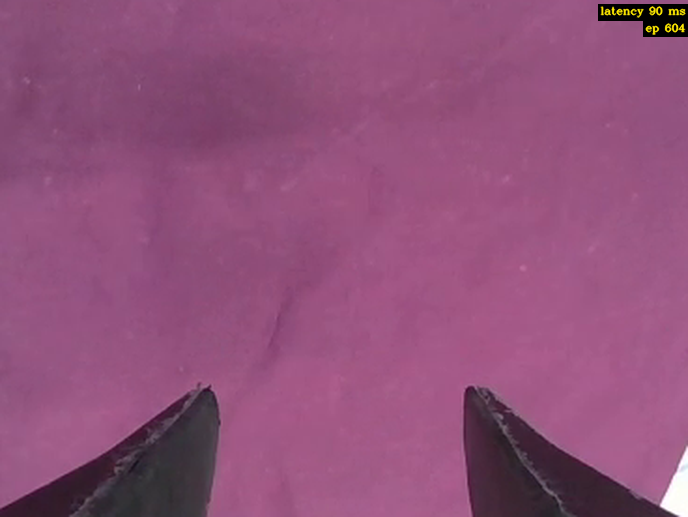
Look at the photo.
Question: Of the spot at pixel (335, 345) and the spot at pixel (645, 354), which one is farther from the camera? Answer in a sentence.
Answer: For the spot at pixel (645, 354) versus the spot at pixel (335, 345), the deeper object is the spot at pixel (645, 354).

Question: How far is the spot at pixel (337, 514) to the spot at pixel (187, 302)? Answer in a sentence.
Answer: From the spot at pixel (337, 514) to the spot at pixel (187, 302) it is 121 millimetres.

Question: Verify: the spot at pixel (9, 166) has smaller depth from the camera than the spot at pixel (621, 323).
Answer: Yes.

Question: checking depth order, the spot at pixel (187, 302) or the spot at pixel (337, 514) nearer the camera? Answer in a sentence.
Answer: Of the spot at pixel (187, 302) and the spot at pixel (337, 514), the lower depth value goes to the spot at pixel (187, 302).

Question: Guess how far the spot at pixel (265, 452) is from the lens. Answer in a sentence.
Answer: The distance between the lens and the spot at pixel (265, 452) is 265 millimetres.

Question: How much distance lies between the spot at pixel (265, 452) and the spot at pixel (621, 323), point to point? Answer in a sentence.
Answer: distance from the spot at pixel (265, 452) to the spot at pixel (621, 323) is roughly 146 millimetres

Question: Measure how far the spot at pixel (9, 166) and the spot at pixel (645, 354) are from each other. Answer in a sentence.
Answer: A straight line from the spot at pixel (9, 166) to the spot at pixel (645, 354) would be 245 millimetres long.

